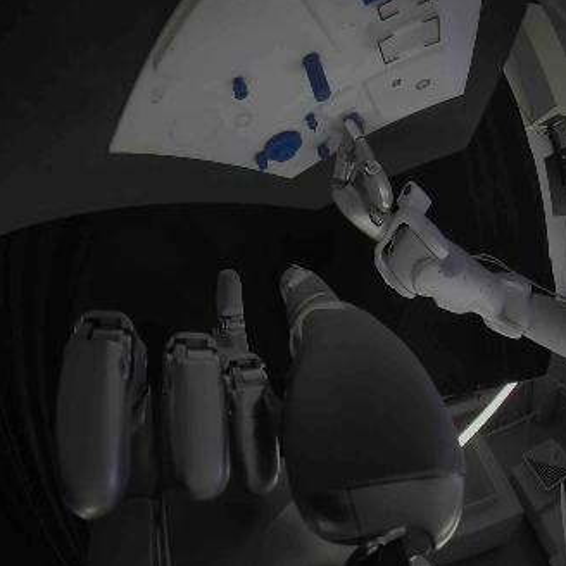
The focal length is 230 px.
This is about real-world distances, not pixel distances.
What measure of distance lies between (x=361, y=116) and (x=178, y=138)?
0.866 feet

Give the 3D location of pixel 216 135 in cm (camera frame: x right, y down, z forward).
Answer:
(-8.4, -15.5, 27.8)

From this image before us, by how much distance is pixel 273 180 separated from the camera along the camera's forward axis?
0.50 metres

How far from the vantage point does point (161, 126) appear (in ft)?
0.73

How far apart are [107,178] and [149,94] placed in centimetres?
14.0

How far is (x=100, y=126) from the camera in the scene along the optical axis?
177mm

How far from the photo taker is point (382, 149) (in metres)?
0.48

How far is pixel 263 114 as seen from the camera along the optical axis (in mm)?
271

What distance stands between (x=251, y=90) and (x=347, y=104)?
14.4cm

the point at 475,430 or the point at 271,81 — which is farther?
the point at 475,430

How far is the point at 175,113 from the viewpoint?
21.1 centimetres

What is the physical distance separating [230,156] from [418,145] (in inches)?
18.24

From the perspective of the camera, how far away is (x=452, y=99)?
303 mm

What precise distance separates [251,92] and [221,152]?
113 mm

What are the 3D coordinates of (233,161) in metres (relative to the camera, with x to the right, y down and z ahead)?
(-0.078, -0.159, 0.358)

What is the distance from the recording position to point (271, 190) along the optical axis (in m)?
0.55

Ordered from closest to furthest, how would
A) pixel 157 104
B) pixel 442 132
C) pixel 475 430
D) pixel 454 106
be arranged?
pixel 157 104 < pixel 454 106 < pixel 442 132 < pixel 475 430

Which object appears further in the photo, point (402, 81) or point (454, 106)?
point (454, 106)

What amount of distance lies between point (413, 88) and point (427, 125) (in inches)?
6.99

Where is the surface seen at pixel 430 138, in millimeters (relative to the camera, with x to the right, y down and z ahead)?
(350, -288, 466)

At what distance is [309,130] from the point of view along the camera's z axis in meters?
0.34

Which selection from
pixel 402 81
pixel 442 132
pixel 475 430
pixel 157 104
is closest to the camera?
pixel 157 104
